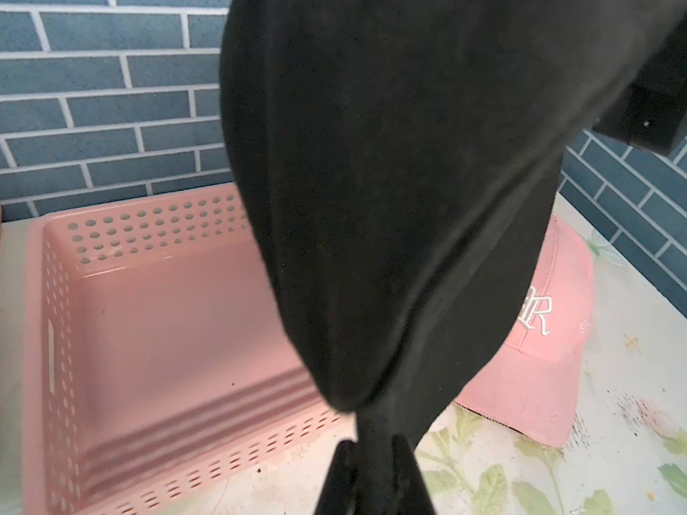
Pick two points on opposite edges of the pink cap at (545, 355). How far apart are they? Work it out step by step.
True span ≈ 18.9 cm
Edge pixels: (508, 426), (593, 264)
Span in pixels = √((593 - 508)² + (426 - 264)²) = 183 px
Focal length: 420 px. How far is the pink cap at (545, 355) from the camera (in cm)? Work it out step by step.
Distance = focal length · true span / span in pixels = 420 · 18.9 / 183 = 43.4 cm
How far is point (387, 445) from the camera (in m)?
0.078
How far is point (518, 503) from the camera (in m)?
0.378
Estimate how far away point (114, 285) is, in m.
0.441
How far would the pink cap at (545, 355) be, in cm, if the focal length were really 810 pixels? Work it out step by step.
Distance = focal length · true span / span in pixels = 810 · 18.9 / 183 = 83.7 cm
